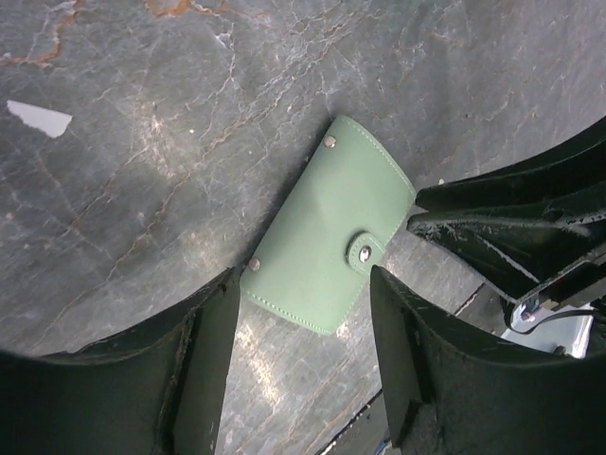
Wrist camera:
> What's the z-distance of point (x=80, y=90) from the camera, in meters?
Approximately 0.123 m.
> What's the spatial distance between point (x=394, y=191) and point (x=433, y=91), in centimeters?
Approximately 8.3 cm.
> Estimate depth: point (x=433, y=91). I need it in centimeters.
Approximately 24.6 cm.
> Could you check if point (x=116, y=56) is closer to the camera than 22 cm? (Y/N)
Y.
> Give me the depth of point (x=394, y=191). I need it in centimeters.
Approximately 21.6 cm.
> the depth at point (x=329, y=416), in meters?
Approximately 0.275 m.
